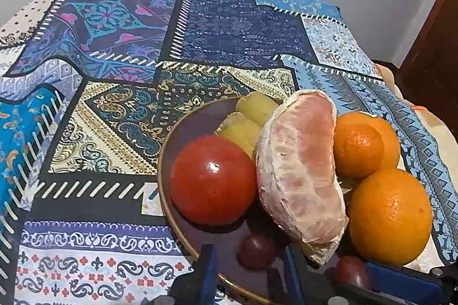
1. If the image were mirrored left to right before planning, on which side, right or left, would the peeled pomelo segment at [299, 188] appear?
Left
2. Answer false or true: the small dark red fruit at [258, 252] would be the longer one if set beside the red tomato at [212, 177].
False
3. Standing equally far from each, which of the peeled pomelo segment or the small dark red fruit at [258, 252] would call for the longer focal length to fill the shot?
The small dark red fruit
4. Trimming the image upward from its lower edge, which of the peeled pomelo segment or the small dark red fruit at [258, 252] is the first to be trimmed off?
The small dark red fruit
5. Starting at the peeled pomelo segment in the picture, which horizontal direction leads toward the red tomato at [212, 177], left or right?
Left
